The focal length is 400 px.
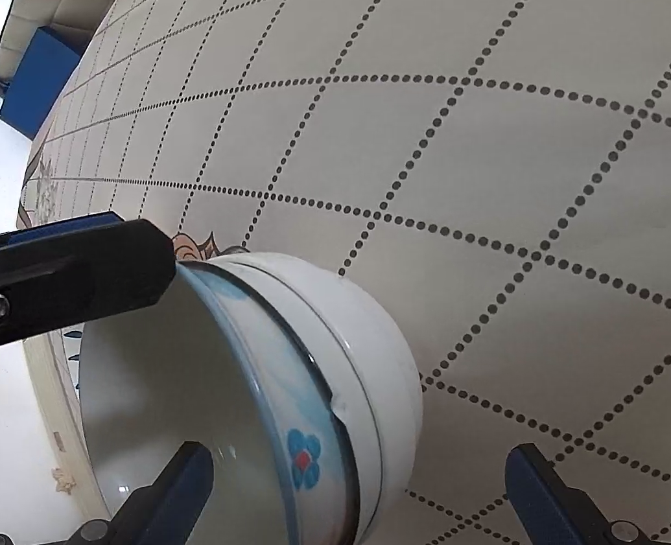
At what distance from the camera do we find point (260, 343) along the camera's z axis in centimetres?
8.8

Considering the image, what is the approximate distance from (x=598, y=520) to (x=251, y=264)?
0.374ft

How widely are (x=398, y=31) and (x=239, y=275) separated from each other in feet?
0.389

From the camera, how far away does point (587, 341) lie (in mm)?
112

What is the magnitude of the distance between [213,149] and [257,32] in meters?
0.072

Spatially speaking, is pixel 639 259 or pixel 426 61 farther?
pixel 426 61

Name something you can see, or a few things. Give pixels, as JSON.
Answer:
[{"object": "blue box", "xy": [35, 78]}]

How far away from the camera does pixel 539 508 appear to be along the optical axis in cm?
7.7

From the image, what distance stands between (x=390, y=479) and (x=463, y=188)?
0.099 m

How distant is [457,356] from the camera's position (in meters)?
0.142

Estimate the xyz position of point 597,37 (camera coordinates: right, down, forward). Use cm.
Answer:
(8.6, -8.6, 9.8)

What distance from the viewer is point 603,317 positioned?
0.108 metres

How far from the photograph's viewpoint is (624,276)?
0.339ft

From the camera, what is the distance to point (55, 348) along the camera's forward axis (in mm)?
531

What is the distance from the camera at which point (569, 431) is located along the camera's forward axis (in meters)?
0.116

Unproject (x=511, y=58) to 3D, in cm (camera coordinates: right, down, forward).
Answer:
(6.0, -7.9, 11.8)

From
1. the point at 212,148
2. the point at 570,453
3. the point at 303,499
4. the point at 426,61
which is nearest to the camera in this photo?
the point at 303,499

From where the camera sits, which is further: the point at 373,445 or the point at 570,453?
the point at 570,453
